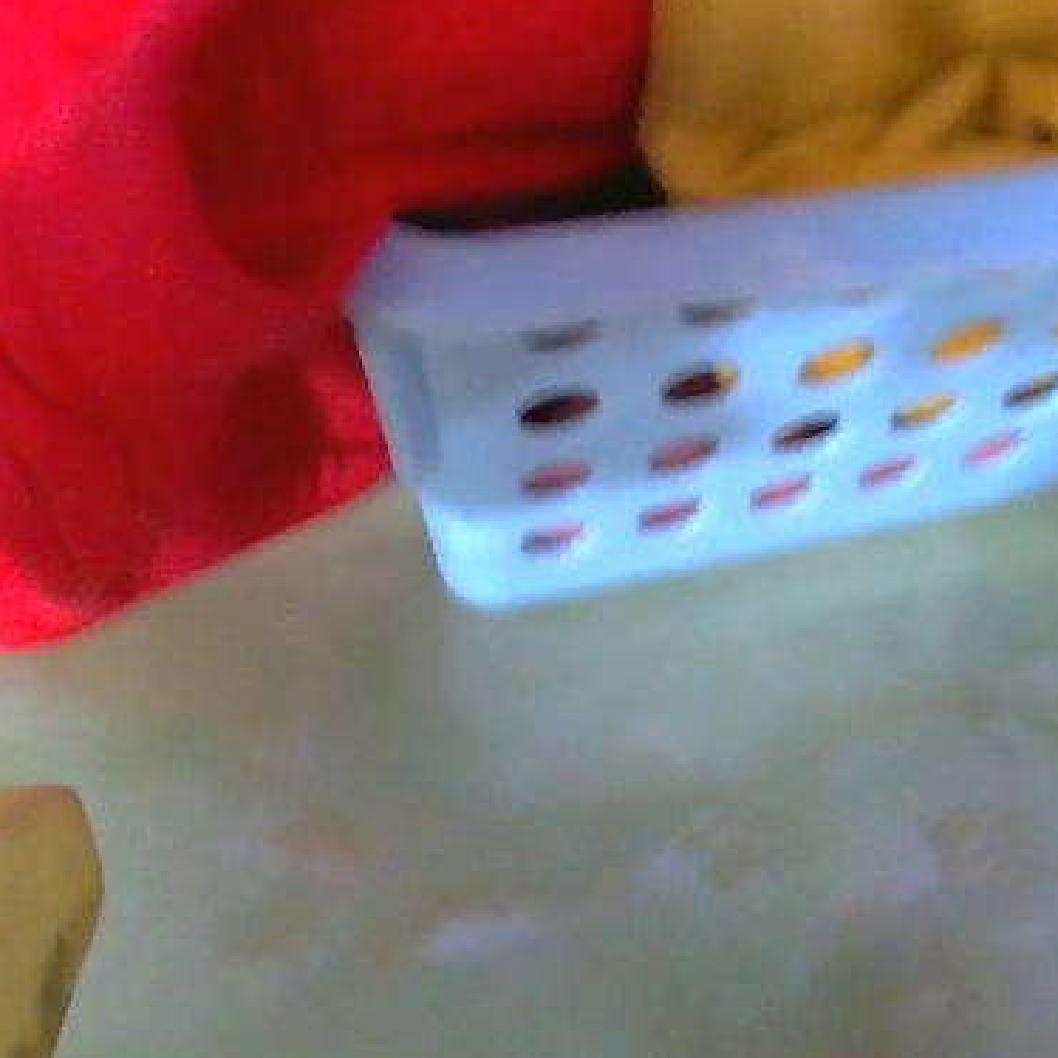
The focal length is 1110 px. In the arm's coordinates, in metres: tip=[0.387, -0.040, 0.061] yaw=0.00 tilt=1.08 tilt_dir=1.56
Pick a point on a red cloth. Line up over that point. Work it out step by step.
Red cloth: pixel (179, 125)
Going straight down, the gripper lands at: (623, 945)
Gap right in the image ≈ -0.029 m
Gap up in the image ≈ 0.029 m
Image right, in the arm's axes = (cos(yaw), sin(yaw)) = (cos(0.00), sin(0.00)) = (1.000, 0.000)
Image up, in the arm's axes = (-sin(yaw), cos(yaw)) = (0.000, 1.000)
Move = gap right * image right + gap up * image up = -0.029 * (1.000, 0.000) + 0.029 * (0.000, 1.000) = (-0.029, 0.029) m
New position = tip + move = (0.387, -0.040) + (-0.029, 0.029) = (0.358, -0.011) m
Distance to move = sqrt((-0.029)^2 + 0.029^2) = 0.041 m
Lined up already (within 0.02 m)? 0.041 >= 0.02, so no
